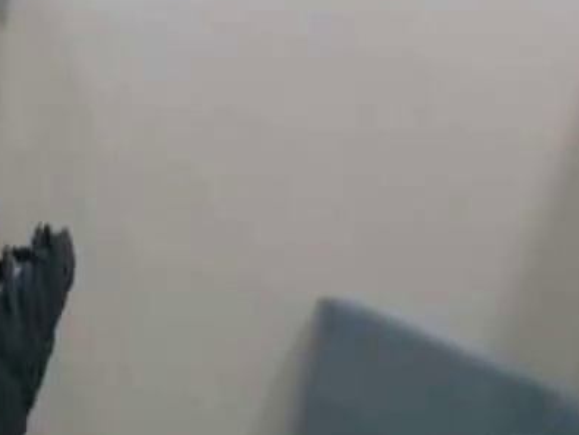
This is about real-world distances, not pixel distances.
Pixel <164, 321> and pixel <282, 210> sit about 37 cm from each other.
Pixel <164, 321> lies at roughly 182 cm from the camera.
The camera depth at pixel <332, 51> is 192 cm.
